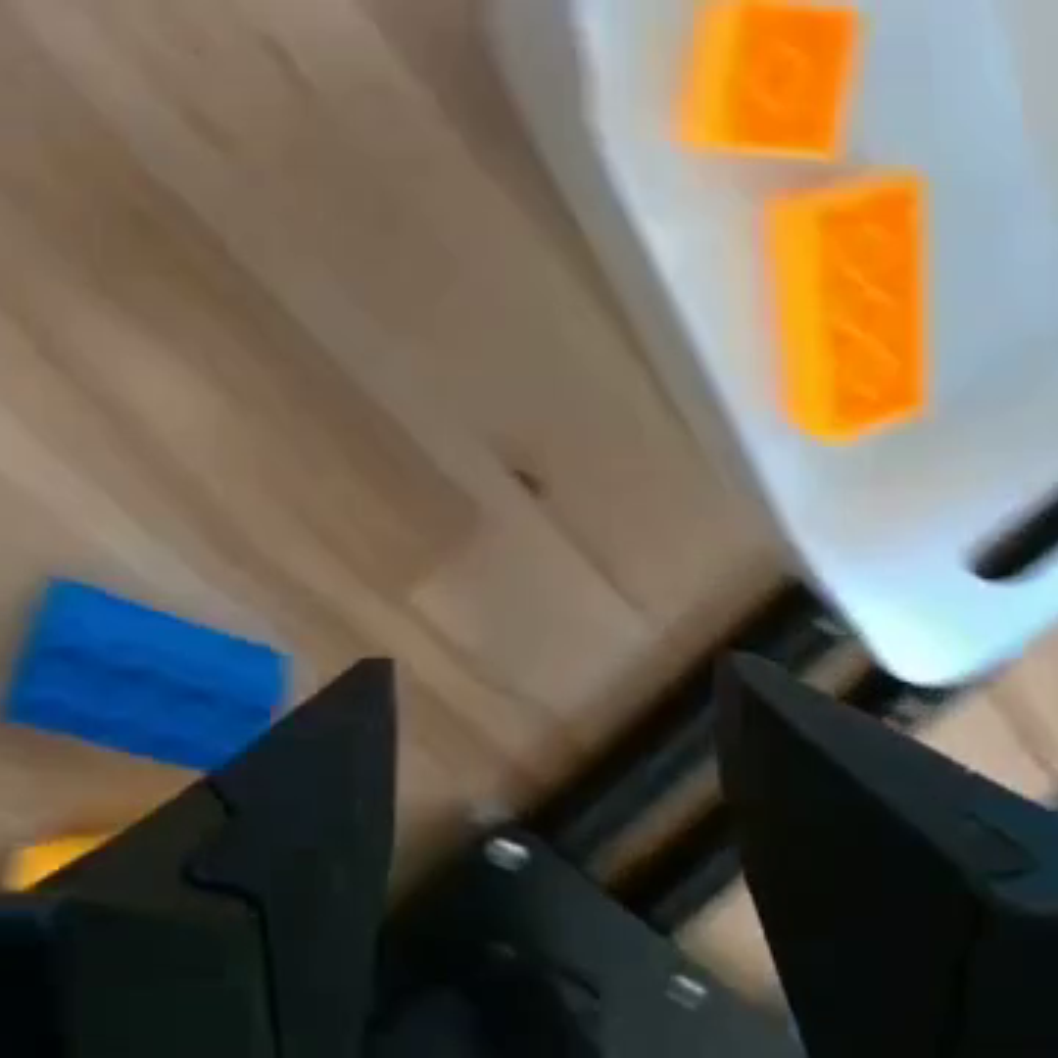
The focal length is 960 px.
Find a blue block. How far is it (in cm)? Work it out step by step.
Position in the image: (145, 674)
Opposite edges: (130, 751), (169, 612)
Apparent span = √((169 - 130)² + (751 - 612)²) = 144 px
Actual span ≈ 3.7 cm
Distance = focal length × actual span / apparent span = 960 × 3.7 / 144 = 24.7 cm
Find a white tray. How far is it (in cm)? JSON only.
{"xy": [991, 351], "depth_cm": 29.2}
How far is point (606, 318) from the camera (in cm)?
25.9
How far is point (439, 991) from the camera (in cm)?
28.4
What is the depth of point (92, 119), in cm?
20.8
